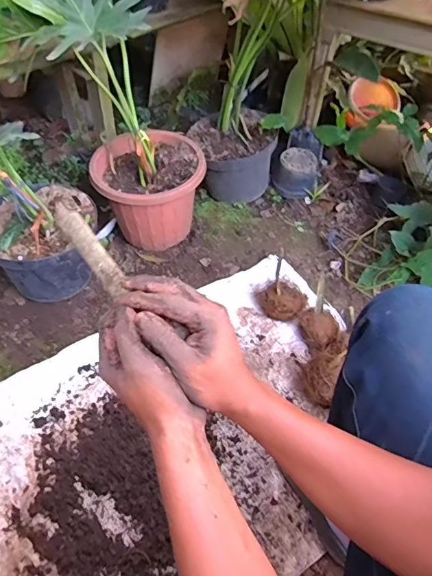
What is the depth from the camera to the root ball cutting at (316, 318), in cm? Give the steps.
Edge pixels: (323, 272), (311, 351)
True size across the line of sight ≈ 17.6 cm
Size in the image = √((323 - 311)² + (351 - 272)²) = 80 px
Focal length ≈ 440 px
Depth = focal length · true size / size in the image = 440 · 17.6 / 80 = 96.8 cm
